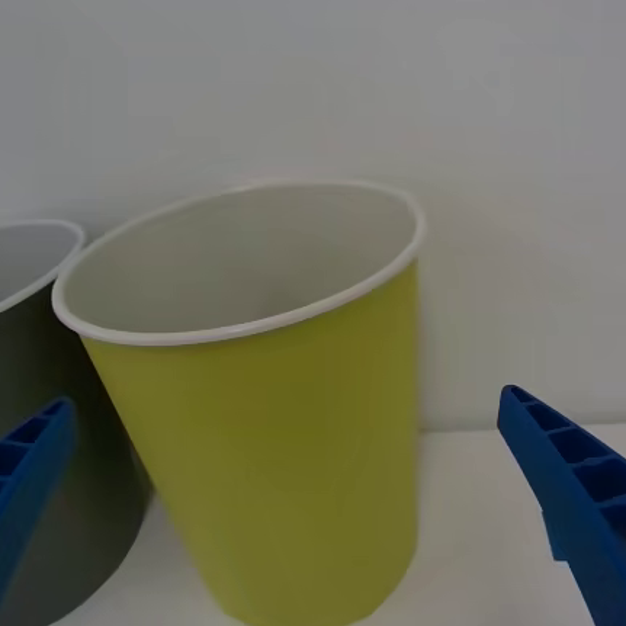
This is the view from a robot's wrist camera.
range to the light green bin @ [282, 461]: 270 mm
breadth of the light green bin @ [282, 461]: 165 mm
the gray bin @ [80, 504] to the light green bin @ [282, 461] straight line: 174 mm
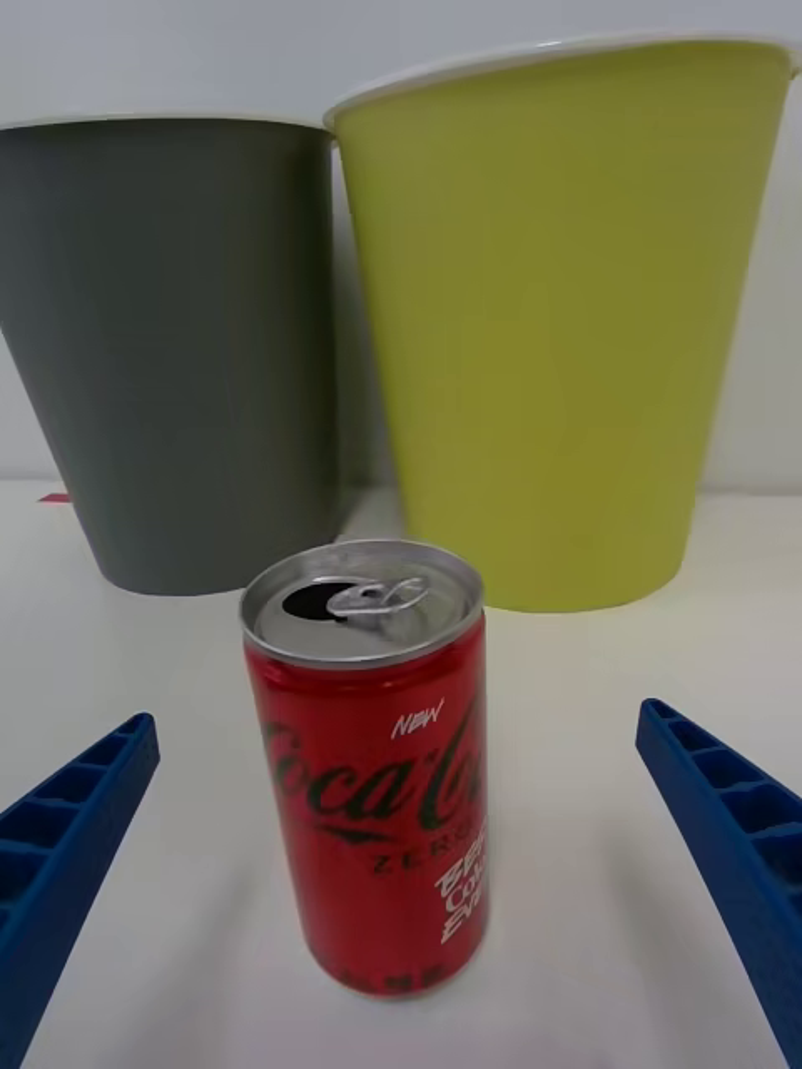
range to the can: 124 mm
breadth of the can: 47 mm
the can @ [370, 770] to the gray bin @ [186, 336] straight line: 246 mm
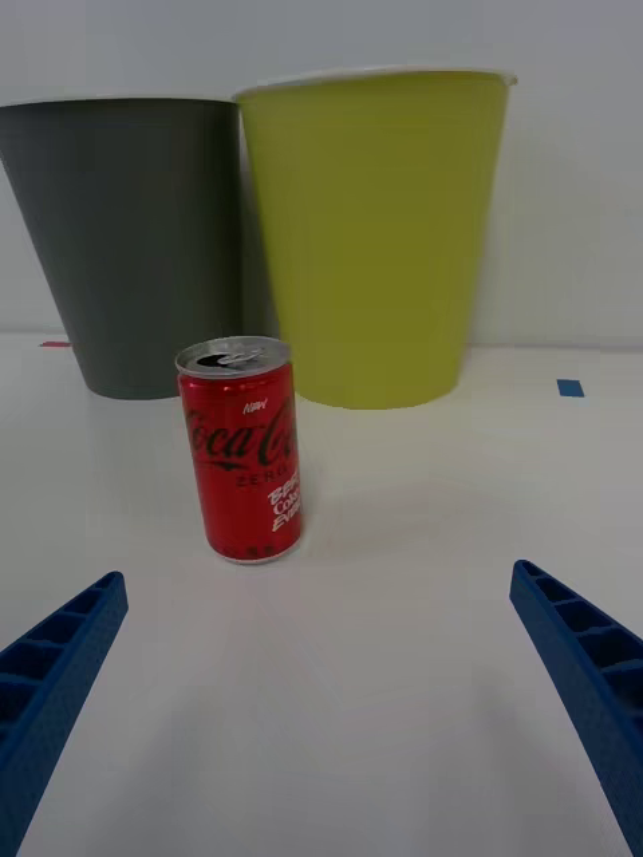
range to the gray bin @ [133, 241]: 396 mm
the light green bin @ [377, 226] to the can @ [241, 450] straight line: 202 mm
